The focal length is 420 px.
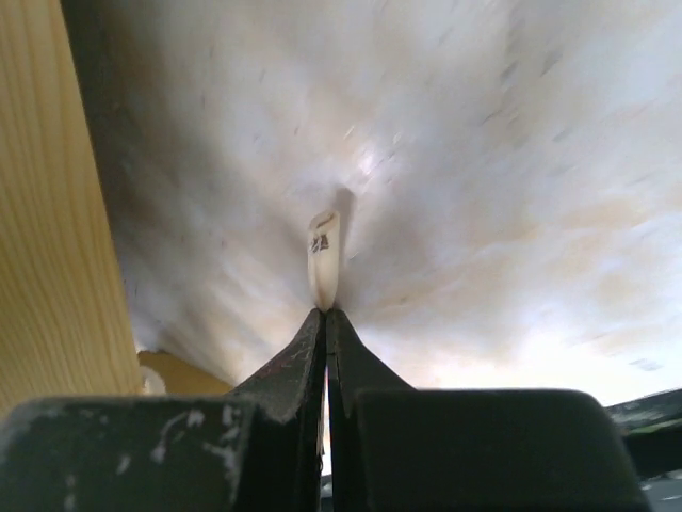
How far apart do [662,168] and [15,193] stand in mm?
127

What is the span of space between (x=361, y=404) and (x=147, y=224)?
0.500 feet

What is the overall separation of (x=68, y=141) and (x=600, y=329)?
13.5 centimetres

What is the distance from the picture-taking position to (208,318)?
0.183 meters

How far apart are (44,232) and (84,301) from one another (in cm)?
2.0

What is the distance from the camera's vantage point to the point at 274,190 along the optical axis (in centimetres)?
13.1

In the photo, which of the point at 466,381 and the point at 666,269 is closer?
the point at 666,269

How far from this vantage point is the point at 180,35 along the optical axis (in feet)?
0.374

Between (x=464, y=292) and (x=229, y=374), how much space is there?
12.9 cm

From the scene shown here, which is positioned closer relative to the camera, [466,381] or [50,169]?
[50,169]

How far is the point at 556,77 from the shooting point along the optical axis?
3.38 inches

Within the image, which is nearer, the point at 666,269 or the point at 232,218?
the point at 666,269

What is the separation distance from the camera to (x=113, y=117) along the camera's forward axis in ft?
0.460

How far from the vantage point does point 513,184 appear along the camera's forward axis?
0.101m

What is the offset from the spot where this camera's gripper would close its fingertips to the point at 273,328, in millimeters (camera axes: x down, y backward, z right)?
(7, -20, -24)

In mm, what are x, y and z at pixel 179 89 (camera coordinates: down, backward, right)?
(-51, -124, -48)

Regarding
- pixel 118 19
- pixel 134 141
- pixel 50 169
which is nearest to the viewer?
pixel 50 169

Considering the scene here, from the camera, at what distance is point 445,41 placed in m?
0.090

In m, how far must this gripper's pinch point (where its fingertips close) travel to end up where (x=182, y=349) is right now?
0.098

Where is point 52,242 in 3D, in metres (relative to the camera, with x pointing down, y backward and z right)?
(-0.003, -0.082, -0.057)

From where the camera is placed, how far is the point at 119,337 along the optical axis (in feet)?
0.357

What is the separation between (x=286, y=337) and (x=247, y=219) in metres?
0.054

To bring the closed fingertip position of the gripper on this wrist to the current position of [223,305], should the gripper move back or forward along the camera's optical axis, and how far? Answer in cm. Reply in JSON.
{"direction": "forward", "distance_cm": 2.5}

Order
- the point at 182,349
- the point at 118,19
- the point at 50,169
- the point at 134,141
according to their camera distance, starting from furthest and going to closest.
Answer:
the point at 182,349 > the point at 134,141 > the point at 118,19 > the point at 50,169

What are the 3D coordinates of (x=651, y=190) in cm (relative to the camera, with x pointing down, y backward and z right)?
(-1.5, -9.0, 6.8)

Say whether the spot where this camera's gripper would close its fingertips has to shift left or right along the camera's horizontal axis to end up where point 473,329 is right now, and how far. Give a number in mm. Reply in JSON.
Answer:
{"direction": "right", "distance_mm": 45}

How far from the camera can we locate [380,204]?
4.68 inches
